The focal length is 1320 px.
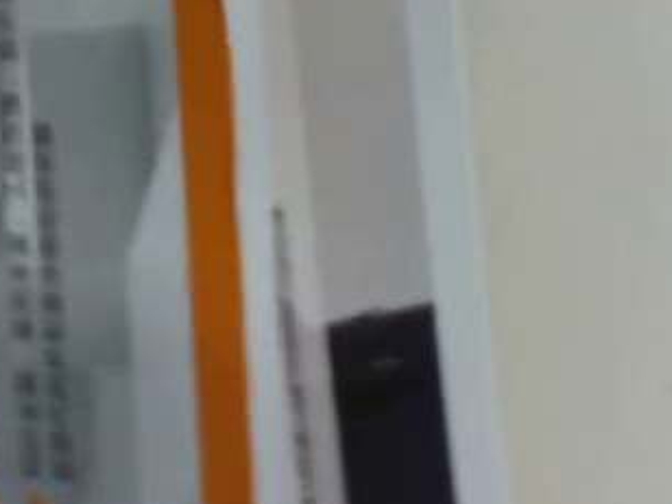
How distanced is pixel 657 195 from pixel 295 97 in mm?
80

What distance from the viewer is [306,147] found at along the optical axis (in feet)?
0.751

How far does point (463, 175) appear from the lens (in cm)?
22.5

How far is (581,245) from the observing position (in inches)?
10.52

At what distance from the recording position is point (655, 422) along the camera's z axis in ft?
0.868

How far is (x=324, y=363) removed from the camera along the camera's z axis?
228 millimetres

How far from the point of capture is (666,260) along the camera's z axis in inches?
10.41

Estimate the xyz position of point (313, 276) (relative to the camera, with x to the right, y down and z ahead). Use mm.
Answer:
(-4, 4, 229)

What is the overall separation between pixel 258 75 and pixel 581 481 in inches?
4.28

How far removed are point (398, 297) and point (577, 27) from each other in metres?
0.076

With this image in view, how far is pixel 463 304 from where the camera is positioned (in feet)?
0.737

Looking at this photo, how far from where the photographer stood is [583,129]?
0.267 meters

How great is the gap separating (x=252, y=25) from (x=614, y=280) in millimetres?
96

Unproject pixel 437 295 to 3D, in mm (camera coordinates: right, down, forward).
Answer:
(17, 7, 225)

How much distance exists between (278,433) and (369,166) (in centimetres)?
4.8

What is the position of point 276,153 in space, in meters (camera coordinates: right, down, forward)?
(-0.010, -0.017, 0.223)

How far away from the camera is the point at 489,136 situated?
0.887ft

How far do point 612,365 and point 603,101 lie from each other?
52 millimetres
